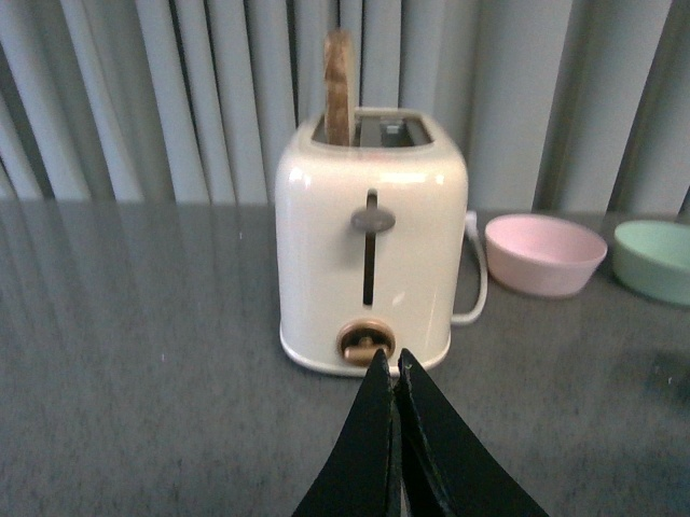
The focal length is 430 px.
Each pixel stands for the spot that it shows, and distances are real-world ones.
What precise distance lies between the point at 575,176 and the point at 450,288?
1.436ft

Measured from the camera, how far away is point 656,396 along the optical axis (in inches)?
12.03

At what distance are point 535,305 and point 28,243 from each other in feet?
1.85

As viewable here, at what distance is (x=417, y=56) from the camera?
1.720 feet

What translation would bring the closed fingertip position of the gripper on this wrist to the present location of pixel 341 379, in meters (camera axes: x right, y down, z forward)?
(-0.011, 0.063, 0.213)

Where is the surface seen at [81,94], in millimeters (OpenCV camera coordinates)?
(-354, -230, 573)

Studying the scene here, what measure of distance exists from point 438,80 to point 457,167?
13.64 inches

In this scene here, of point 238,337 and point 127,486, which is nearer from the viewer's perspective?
point 127,486

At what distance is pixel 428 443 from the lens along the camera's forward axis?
6.9 cm

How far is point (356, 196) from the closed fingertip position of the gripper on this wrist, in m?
0.15

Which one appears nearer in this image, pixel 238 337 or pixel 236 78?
pixel 238 337

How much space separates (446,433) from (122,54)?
0.64m

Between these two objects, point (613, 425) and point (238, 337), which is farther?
point (238, 337)

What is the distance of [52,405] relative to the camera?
0.949 ft

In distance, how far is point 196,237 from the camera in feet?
1.72

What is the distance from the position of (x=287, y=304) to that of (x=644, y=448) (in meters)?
0.24

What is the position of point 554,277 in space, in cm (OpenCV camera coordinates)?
(19.5, 1.2, 39.8)

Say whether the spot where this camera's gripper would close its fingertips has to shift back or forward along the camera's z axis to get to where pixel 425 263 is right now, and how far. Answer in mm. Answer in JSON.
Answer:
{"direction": "forward", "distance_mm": 163}

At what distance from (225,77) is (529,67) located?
376 millimetres

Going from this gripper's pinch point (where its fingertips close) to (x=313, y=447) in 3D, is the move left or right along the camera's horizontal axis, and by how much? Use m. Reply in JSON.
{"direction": "left", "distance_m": 0.028}

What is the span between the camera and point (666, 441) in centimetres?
27.2

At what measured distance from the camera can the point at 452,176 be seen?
25.0 cm

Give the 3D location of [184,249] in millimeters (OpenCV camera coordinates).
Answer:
(-185, -18, 496)

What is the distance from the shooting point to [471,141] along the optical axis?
59.6cm

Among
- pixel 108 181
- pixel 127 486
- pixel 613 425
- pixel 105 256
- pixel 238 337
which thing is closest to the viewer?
pixel 127 486

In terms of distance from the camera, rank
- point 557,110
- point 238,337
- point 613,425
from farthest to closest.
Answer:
point 557,110 > point 238,337 > point 613,425

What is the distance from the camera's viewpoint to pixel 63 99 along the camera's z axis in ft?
1.89
